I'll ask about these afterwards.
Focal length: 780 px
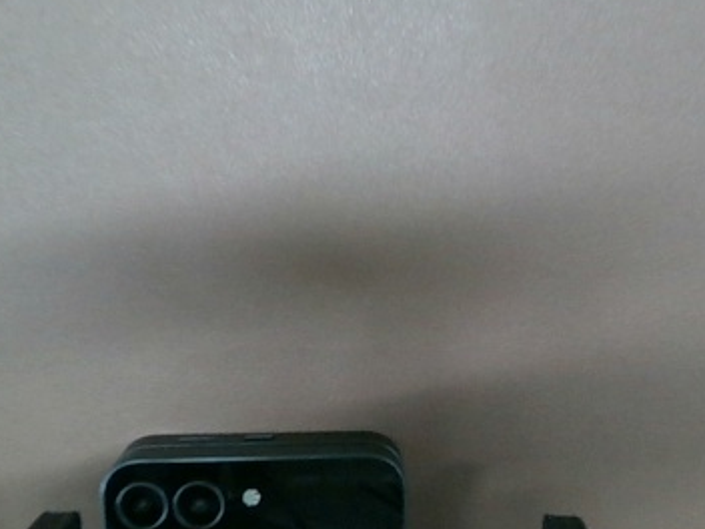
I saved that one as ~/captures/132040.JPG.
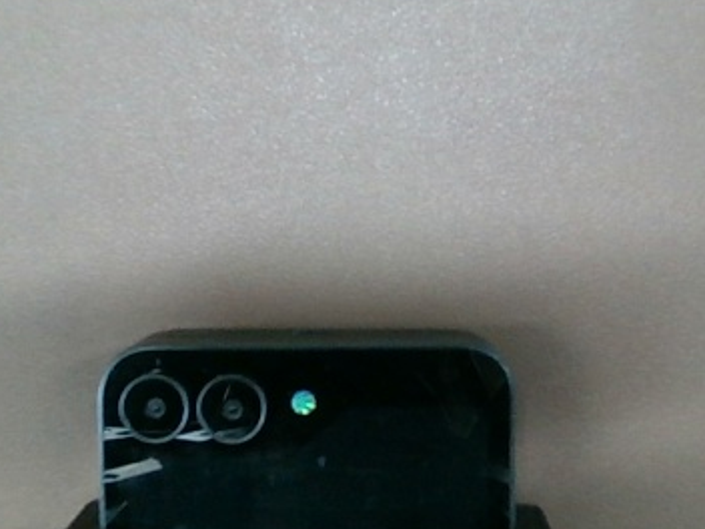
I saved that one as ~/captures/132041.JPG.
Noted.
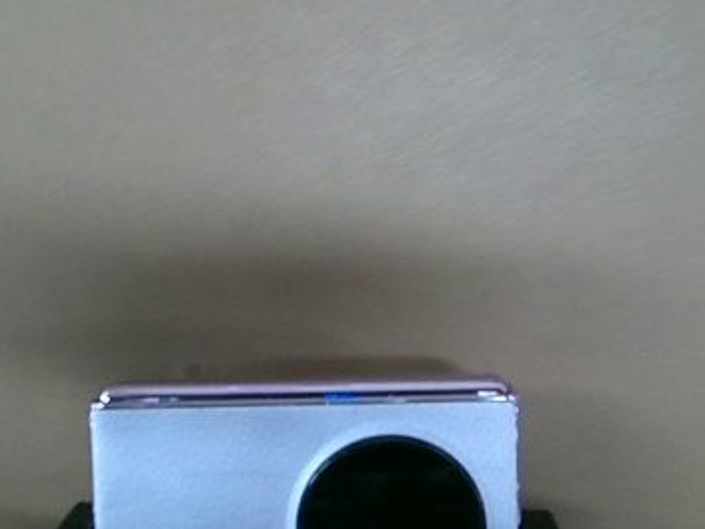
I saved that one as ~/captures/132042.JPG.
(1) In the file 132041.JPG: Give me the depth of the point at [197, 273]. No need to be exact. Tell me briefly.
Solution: Roughly 6 inches.
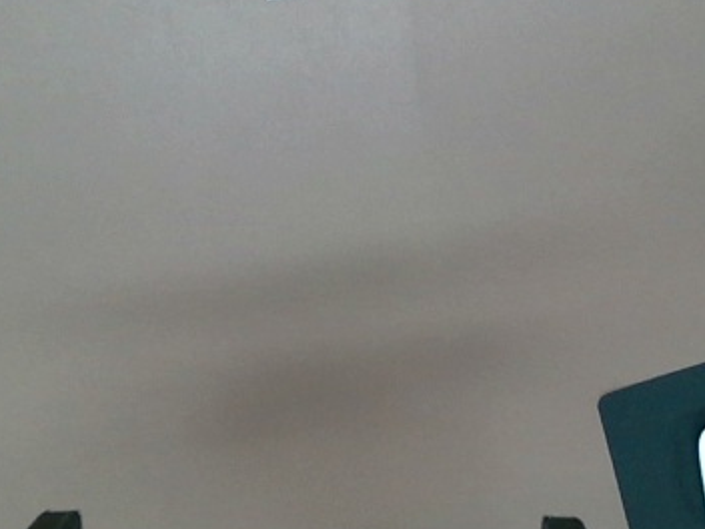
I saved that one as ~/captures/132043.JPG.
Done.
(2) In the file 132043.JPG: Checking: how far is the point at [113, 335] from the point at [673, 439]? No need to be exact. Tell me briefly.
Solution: It's about 18 inches.
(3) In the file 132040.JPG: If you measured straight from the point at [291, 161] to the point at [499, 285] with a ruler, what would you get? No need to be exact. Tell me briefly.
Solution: The distance is about 2 inches.
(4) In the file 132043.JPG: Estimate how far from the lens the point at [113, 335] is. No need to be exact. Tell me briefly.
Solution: Approximately 24 inches.
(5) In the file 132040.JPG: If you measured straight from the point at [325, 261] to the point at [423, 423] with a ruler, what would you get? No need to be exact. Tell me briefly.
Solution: Around 2 inches, point to point.
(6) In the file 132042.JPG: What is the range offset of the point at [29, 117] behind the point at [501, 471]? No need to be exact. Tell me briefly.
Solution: About 1 inch.
